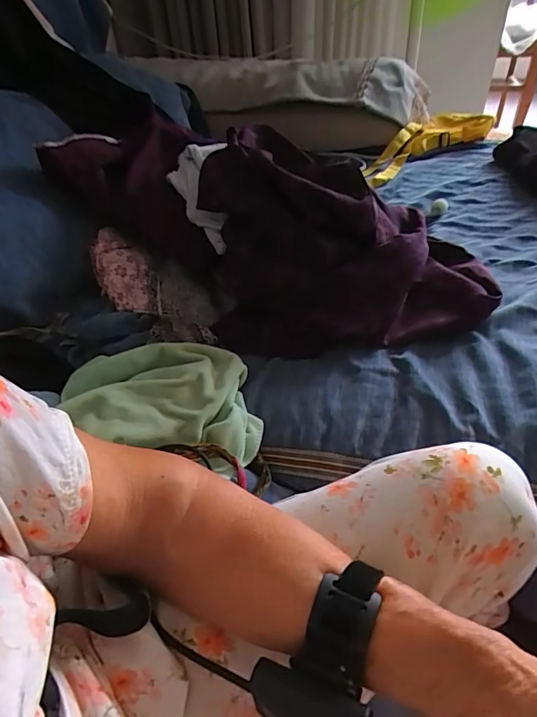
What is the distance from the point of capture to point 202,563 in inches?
11.24

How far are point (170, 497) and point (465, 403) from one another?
333mm

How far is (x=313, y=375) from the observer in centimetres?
52.8

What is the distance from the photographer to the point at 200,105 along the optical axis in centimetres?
98.1

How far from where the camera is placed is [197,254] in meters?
0.625

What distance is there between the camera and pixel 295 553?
11.09 inches

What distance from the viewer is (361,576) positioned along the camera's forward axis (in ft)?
0.885

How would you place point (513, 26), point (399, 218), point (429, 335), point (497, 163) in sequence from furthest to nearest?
point (513, 26), point (497, 163), point (399, 218), point (429, 335)

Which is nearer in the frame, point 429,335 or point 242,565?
point 242,565

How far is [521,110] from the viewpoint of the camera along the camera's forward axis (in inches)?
84.02

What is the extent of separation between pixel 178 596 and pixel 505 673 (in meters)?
0.197

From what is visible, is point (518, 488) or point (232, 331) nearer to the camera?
point (518, 488)

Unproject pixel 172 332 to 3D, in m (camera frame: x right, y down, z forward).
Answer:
(-0.122, -0.033, 0.564)

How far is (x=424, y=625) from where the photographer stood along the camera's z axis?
0.788 feet

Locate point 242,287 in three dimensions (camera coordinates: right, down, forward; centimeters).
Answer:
(-3.5, -9.5, 59.6)

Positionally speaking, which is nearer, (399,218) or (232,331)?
(232,331)

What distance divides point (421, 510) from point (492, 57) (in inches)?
70.92

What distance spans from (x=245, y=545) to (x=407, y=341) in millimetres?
360

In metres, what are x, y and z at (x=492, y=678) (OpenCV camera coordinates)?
(0.110, 0.157, 0.215)

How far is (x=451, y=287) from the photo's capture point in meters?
0.567

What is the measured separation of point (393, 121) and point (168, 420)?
85.5cm

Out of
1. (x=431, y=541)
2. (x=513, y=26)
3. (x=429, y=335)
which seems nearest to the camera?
(x=431, y=541)

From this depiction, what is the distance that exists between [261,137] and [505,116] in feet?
7.433
